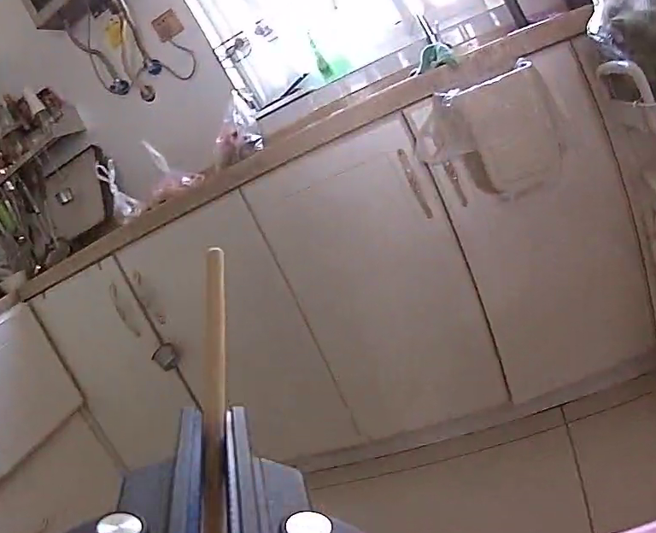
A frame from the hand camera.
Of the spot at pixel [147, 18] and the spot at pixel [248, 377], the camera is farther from the spot at pixel [147, 18].
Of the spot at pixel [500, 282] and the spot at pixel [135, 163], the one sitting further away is the spot at pixel [135, 163].
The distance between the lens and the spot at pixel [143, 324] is 1.21 m.
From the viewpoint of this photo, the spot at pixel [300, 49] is 1.51 m away.
